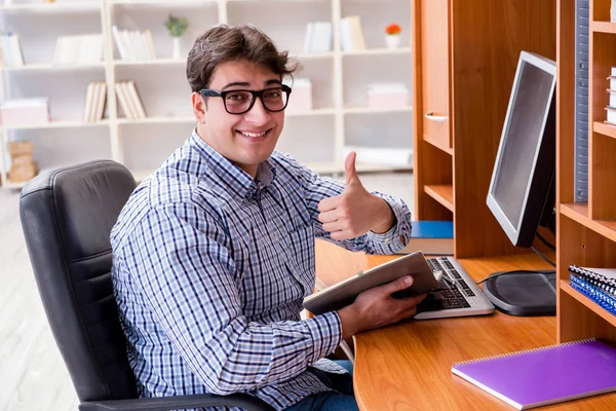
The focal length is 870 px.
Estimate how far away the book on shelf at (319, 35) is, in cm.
669.5
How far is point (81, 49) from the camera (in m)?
6.59
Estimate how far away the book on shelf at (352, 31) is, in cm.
668.0
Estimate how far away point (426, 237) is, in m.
2.39
